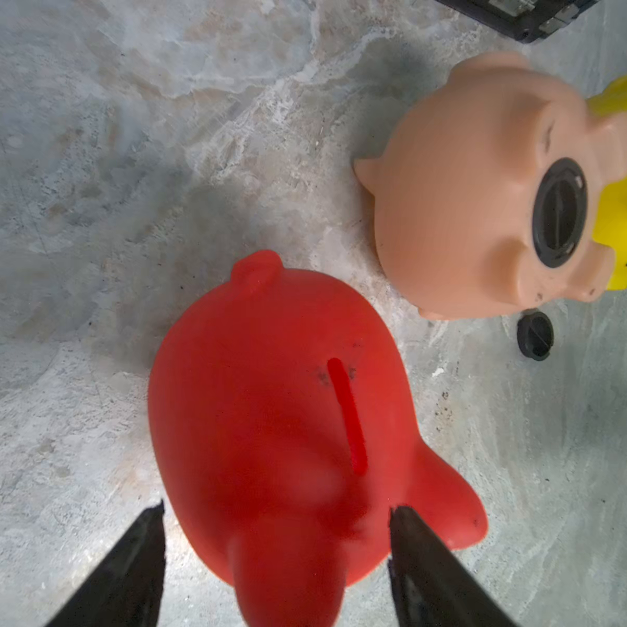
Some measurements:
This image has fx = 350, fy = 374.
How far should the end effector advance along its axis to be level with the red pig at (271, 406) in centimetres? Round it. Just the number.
2
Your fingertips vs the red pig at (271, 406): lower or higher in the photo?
lower
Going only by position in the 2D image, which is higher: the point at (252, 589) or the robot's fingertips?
the robot's fingertips
